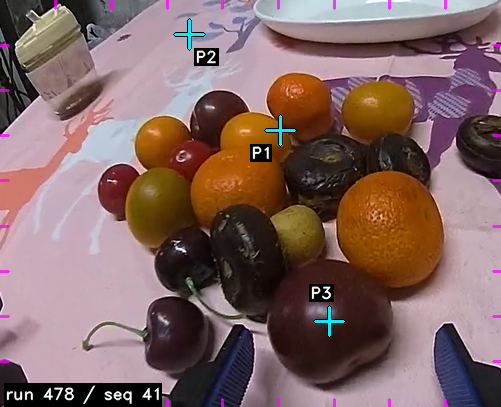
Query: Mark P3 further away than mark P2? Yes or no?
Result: no
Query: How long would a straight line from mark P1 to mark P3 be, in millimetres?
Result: approximately 122 millimetres
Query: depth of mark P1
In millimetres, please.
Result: approximately 200 millimetres
